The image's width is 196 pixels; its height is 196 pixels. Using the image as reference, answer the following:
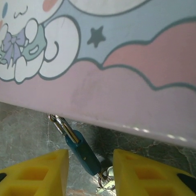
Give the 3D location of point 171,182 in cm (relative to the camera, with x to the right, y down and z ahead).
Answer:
(2.7, 3.1, 6.1)

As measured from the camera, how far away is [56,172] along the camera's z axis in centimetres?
6.6

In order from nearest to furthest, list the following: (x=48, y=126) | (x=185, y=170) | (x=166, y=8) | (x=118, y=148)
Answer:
(x=166, y=8) < (x=185, y=170) < (x=118, y=148) < (x=48, y=126)

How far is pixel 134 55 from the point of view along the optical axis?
3.3 centimetres

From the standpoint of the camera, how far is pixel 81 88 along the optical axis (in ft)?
0.135

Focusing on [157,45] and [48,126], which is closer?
[157,45]

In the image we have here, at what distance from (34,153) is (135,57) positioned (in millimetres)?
168

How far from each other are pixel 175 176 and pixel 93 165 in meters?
0.050

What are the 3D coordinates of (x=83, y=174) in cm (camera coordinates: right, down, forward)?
(-1.1, 6.2, 12.8)

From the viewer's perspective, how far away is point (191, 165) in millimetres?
89

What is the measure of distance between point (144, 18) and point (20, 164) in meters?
0.075

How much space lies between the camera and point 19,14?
6.7 cm

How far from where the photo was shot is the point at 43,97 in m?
0.050

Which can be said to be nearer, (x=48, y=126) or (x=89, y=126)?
(x=89, y=126)

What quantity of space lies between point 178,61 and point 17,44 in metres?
0.062

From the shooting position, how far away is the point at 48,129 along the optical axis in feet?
0.524

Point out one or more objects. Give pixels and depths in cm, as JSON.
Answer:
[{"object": "cartoon-printed tin", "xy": [121, 81], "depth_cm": 3.4}, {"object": "tiny teal padlock", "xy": [83, 153], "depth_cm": 9.7}, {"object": "silvery key", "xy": [106, 181], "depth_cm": 11.6}]

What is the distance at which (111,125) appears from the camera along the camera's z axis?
35mm
